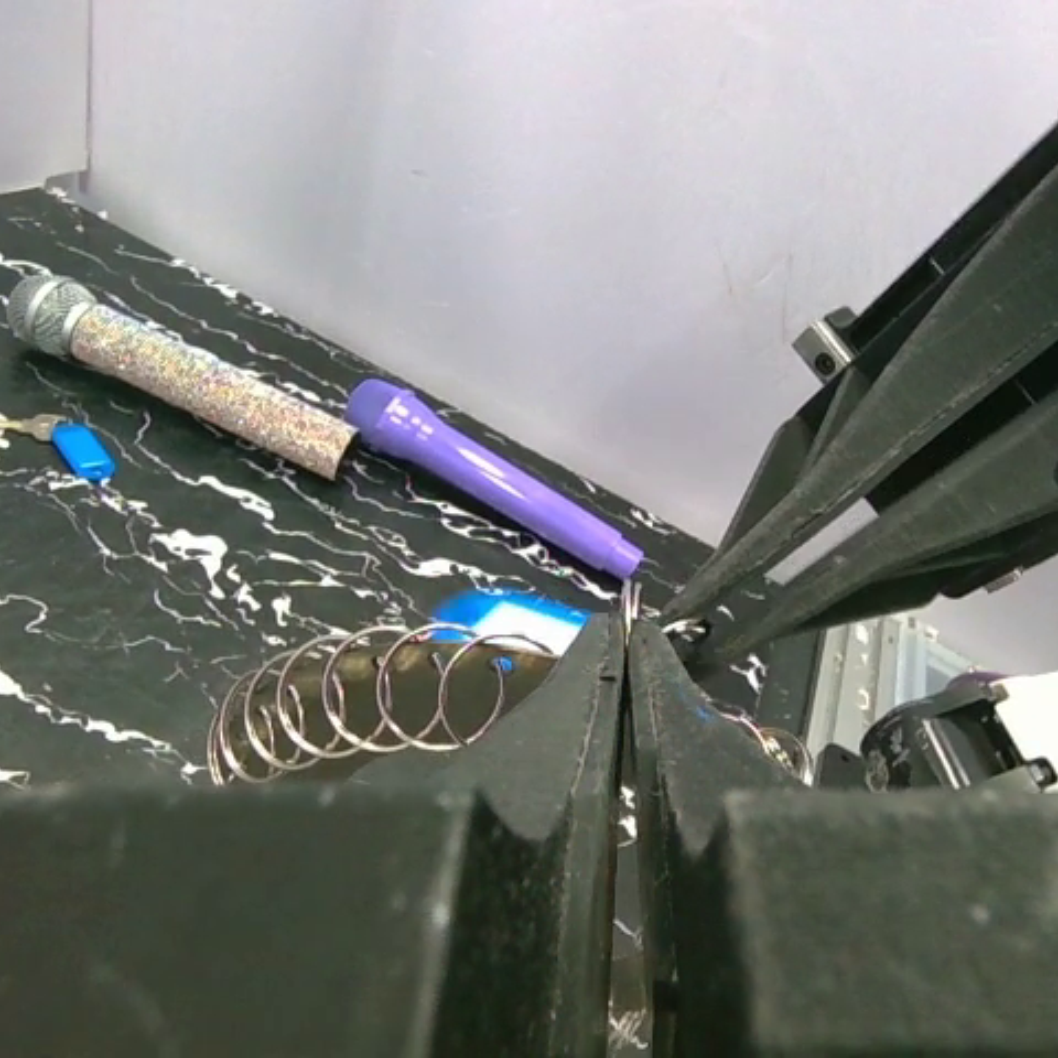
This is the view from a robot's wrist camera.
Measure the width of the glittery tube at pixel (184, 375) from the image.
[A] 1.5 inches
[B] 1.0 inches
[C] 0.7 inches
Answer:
A
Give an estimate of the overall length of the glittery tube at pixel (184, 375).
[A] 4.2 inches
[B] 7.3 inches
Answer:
B
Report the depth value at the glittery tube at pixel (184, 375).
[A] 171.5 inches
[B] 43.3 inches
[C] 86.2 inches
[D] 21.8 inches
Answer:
D
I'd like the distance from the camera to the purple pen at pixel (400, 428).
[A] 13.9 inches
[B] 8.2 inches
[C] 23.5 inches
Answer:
C
